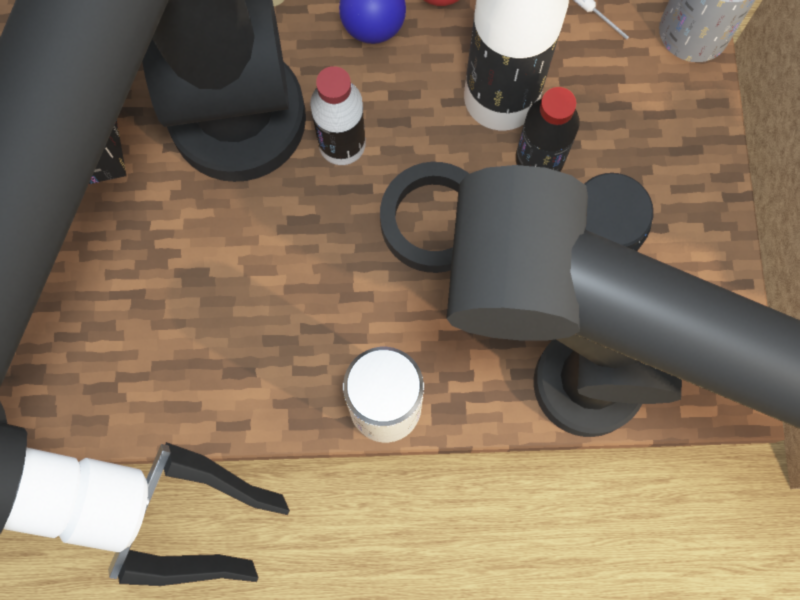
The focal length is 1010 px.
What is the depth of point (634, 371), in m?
0.715
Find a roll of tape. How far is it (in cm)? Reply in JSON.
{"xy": [392, 203], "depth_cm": 96.4}
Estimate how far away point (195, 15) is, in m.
0.706
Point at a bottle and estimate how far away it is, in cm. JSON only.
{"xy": [338, 117], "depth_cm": 90.3}
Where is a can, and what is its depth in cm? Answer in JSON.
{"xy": [384, 393], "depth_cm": 81.9}
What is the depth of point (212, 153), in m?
0.965
